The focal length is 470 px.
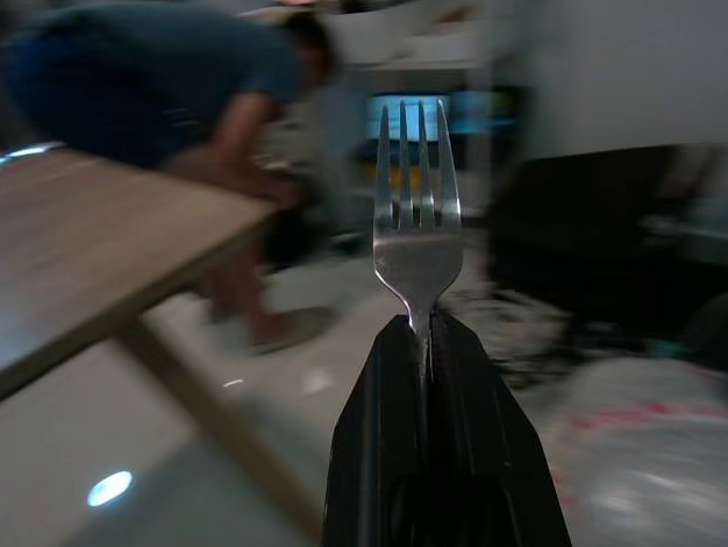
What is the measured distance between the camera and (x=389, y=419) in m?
0.07

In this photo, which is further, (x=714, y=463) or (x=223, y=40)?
(x=223, y=40)

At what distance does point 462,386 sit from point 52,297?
423mm

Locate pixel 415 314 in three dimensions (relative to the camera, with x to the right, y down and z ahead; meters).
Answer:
(0.012, 0.009, 0.106)

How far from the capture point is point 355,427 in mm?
72

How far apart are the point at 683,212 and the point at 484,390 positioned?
1101 millimetres

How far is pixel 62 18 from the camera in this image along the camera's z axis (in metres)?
0.87

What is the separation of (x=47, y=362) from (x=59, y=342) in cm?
1.6

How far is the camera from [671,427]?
620 millimetres

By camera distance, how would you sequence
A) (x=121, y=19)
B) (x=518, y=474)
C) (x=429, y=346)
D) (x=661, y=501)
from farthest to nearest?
1. (x=121, y=19)
2. (x=661, y=501)
3. (x=429, y=346)
4. (x=518, y=474)

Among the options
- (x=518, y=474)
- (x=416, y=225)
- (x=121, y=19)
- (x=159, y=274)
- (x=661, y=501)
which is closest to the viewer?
(x=518, y=474)

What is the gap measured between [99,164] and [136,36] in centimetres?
29.5

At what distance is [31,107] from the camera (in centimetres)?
90.4

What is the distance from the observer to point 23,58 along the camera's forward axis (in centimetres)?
88.1

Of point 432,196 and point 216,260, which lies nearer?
point 432,196

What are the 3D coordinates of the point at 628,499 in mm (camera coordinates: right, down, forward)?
(312, 266, 560)

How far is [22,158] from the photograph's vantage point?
0.82 m

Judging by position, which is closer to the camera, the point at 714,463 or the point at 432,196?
the point at 432,196

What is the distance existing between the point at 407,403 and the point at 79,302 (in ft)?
1.27

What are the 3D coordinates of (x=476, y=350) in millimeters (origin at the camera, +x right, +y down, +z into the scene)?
(20, 14, 86)

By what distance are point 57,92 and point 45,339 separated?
2.500ft

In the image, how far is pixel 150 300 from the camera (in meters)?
0.39

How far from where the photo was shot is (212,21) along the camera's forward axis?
0.99 metres
